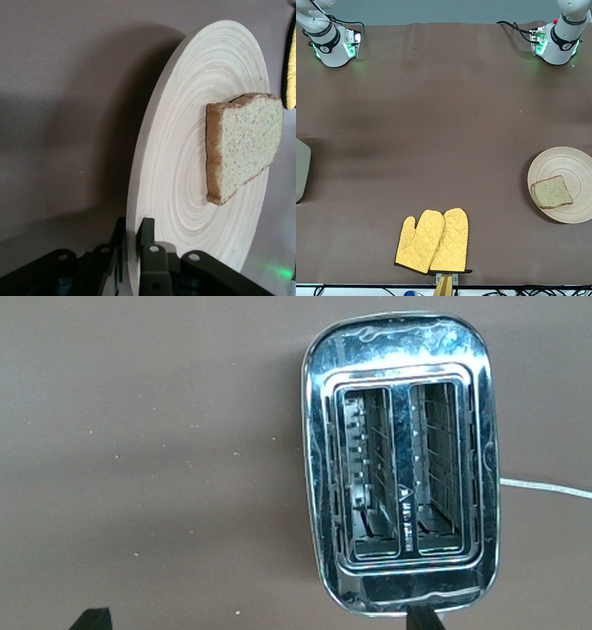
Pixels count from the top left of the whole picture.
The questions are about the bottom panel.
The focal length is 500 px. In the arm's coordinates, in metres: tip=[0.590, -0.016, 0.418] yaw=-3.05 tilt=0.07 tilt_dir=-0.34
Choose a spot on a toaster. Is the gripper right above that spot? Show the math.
Toaster: pixel (402, 465)
Going straight down, the gripper lands at: (302, 452)
Error right in the picture ≈ 0.085 m
Error up in the picture ≈ 0.012 m, after correcting for the viewing angle (in raw pixels, the point is below the landing spot)
Picture right, in the arm's axes = (cos(yaw), sin(yaw)) = (cos(-3.05), sin(-3.05)) = (-0.996, -0.091)
Picture up, in the arm's axes = (-sin(yaw), cos(yaw)) = (0.091, -0.996)
Move = error right × picture right + error up × picture up = 0.085 × (-0.996, -0.091) + 0.012 × (0.091, -0.996) = (-0.084, -0.020) m
Target = tip + move = (0.590, -0.016) + (-0.084, -0.020) = (0.506, -0.036) m
Distance to move = √((-0.084)² + (-0.020)²) = 0.086 m
Lined up (within 0.02 m)? 0.086 ≥ 0.02, so no
